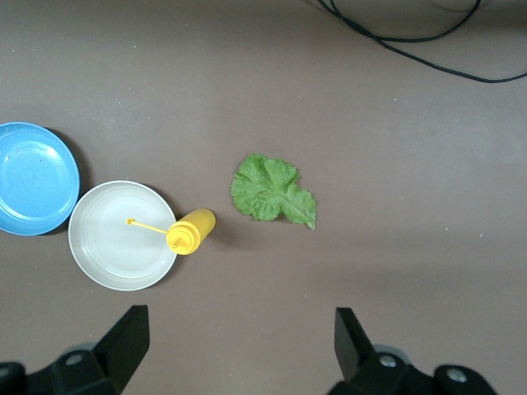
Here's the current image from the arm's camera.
(1) gripper axis vs the leaf located at (266, 191): inside 2cm? Answer in JSON.
Solution: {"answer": false}
(2) please estimate depth for the leaf located at (266, 191)
(Unit: centimeters) Answer in JSON.
Solution: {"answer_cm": 55.7}
